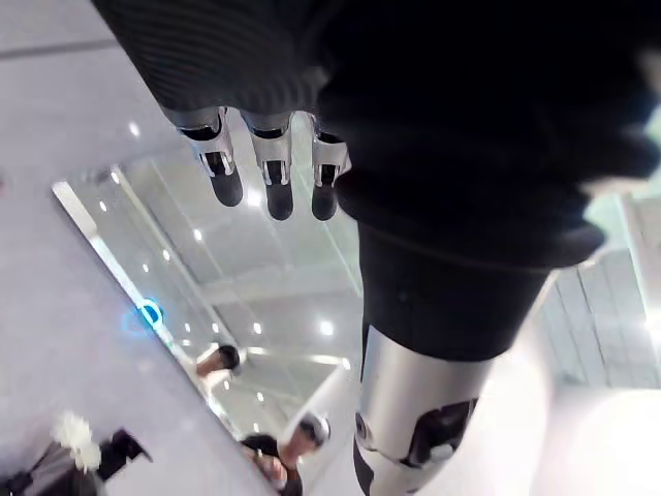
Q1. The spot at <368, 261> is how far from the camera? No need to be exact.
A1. 63 mm.

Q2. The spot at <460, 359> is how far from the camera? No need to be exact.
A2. 65 mm.

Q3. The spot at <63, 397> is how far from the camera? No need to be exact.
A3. 426 mm.

